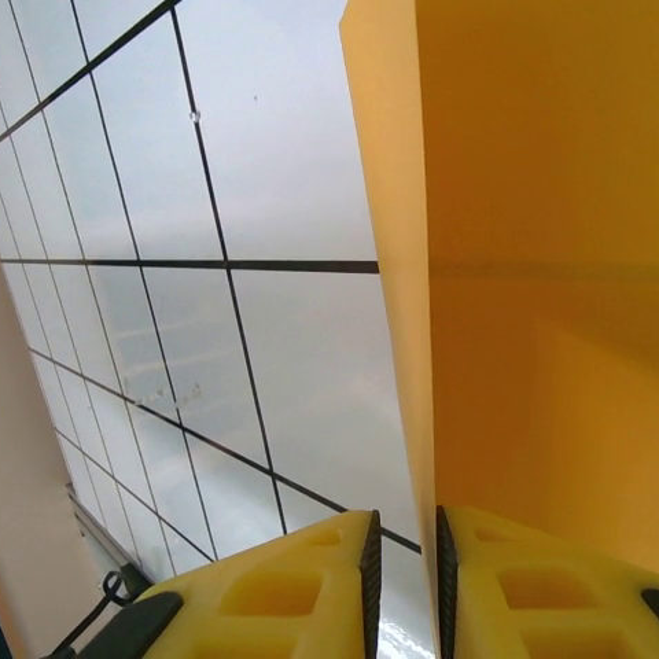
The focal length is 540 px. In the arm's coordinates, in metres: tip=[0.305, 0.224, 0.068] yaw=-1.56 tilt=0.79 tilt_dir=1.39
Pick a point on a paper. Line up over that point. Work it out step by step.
Paper: pixel (589, 275)
Going straight down, the gripper lands at: (566, 425)
Offset right in the picture ~ 0.002 m
Offset up in the picture ~ 0.036 m
Picture right, in the arm's axes = (cos(yaw), sin(yaw)) = (cos(-1.56), sin(-1.56)) = (0.011, -1.000)
Picture up, in the arm's axes = (-sin(yaw), cos(yaw)) = (1.000, 0.011)
Move = offset right * picture right + offset up * picture up = 0.002 * (0.011, -1.000) + 0.036 * (1.000, 0.011) = (0.036, -0.002) m
New position = tip + move = (0.305, 0.224) + (0.036, -0.002) = (0.341, 0.222) m
Distance to move = sqrt(0.036**2 + (-0.002)**2) = 0.036 m
Lined up before moving (within 0.02 m)? 0.036 >= 0.02, so no
